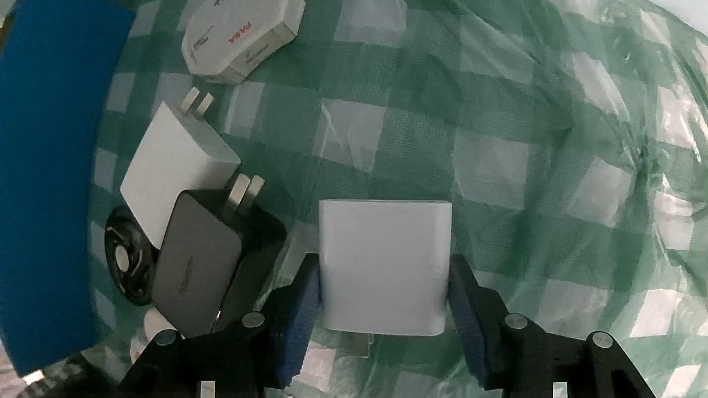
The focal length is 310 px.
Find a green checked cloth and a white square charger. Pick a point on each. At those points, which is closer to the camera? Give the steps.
Green checked cloth: at (496, 143), depth ≈ 12.9 cm
White square charger: at (384, 262), depth ≈ 10.3 cm
Comparison: 10.3 < 12.9
Closer to the camera: white square charger
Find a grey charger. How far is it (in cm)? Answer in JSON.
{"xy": [199, 257], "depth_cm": 10.9}
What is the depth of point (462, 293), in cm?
8.8
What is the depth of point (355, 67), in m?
0.138
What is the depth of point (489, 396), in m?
0.126
